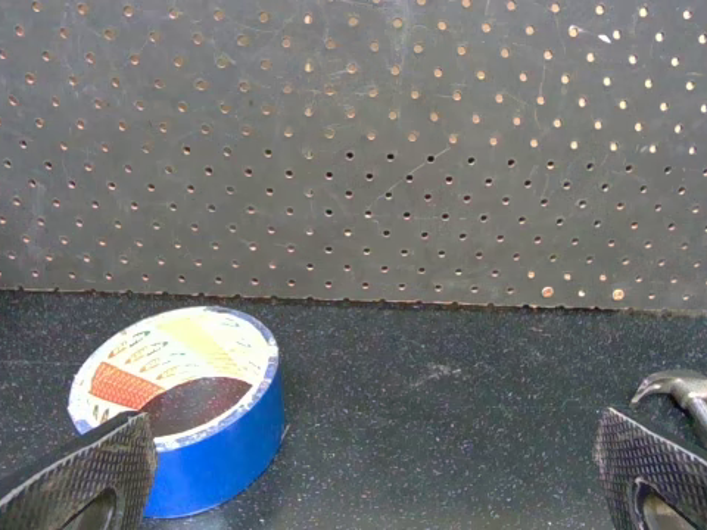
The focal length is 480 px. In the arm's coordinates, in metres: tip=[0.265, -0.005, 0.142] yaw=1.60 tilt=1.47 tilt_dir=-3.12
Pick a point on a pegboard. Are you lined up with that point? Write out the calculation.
Pegboard: at (469, 152)
Spot straight below the gripper: below the picture
Error right in the picture: about 0.056 m
Error up in the picture: about 0.226 m
Picture right, in the arm's axes = (cos(yaw), sin(yaw)) = (cos(1.60), sin(1.60)) = (-0.029, 1.000)
Picture up, in the arm's axes = (-sin(yaw), cos(yaw)) = (-1.000, -0.029)
Move = error right * picture right + error up * picture up = 0.056 * (-0.029, 1.000) + 0.226 * (-1.000, -0.029) = (-0.228, 0.049) m
Goal = tip + move = (0.265, -0.005) + (-0.228, 0.049) = (0.037, 0.044) m
Length of the move = sqrt((-0.228)^2 + 0.049^2) = 0.233 m
Lined up (within 0.02 m)? 0.233 >= 0.02, so no
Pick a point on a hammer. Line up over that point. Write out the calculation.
Hammer: at (688, 384)
Spot straight below the gripper: below the picture
Error right in the picture: about 0.181 m
Error up in the picture: about 0.126 m
Picture right, in the arm's axes = (cos(yaw), sin(yaw)) = (cos(1.60), sin(1.60)) = (-0.029, 1.000)
Picture up, in the arm's axes = (-sin(yaw), cos(yaw)) = (-1.000, -0.029)
Move = error right * picture right + error up * picture up = 0.181 * (-0.029, 1.000) + 0.126 * (-1.000, -0.029) = (-0.131, 0.177) m
Goal = tip + move = (0.265, -0.005) + (-0.131, 0.177) = (0.134, 0.172) m
Length of the move = sqrt((-0.131)^2 + 0.177^2) = 0.220 m
Lined up to begin with (within 0.02 m)? 0.220 >= 0.02, so no
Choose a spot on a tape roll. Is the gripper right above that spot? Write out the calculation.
Tape roll: at (187, 368)
Spot straight below the gripper: below the picture
Error right in the picture: about -0.103 m
Error up in the picture: about 0.126 m
Picture right, in the arm's axes = (cos(yaw), sin(yaw)) = (cos(1.60), sin(1.60)) = (-0.029, 1.000)
Picture up, in the arm's axes = (-sin(yaw), cos(yaw)) = (-1.000, -0.029)
Move = error right * picture right + error up * picture up = -0.103 * (-0.029, 1.000) + 0.126 * (-1.000, -0.029) = (-0.123, -0.107) m
Goal = tip + move = (0.265, -0.005) + (-0.123, -0.107) = (0.142, -0.112) m
Length of the move = sqrt((-0.123)^2 + (-0.107)^2) = 0.163 m
Lined up (within 0.02 m)? 0.163 >= 0.02, so no
